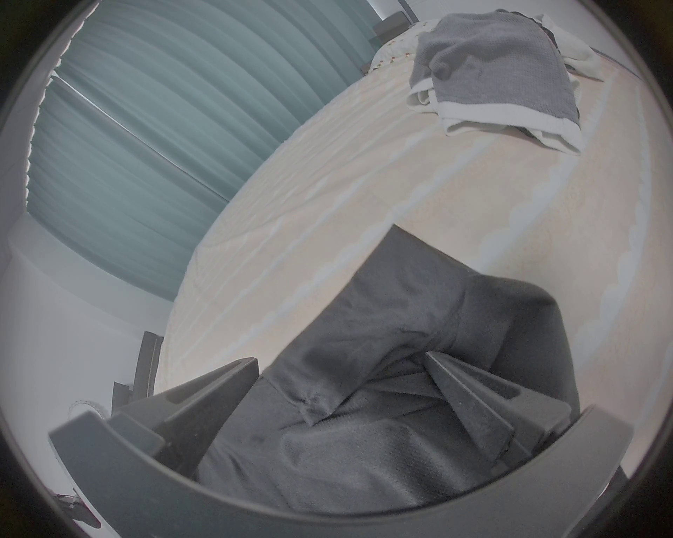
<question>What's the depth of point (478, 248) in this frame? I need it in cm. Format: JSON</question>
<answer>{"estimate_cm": 9.5}</answer>
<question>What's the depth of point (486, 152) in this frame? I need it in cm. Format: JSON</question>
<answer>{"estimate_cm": 11.3}</answer>
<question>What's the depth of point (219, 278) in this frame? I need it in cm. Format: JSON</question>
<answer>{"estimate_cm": 37.6}</answer>
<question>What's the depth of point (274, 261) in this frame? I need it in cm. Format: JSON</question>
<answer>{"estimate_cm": 23.7}</answer>
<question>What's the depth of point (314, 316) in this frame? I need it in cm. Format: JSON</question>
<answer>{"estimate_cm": 15.1}</answer>
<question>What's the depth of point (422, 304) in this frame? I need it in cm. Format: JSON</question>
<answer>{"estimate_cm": 9.7}</answer>
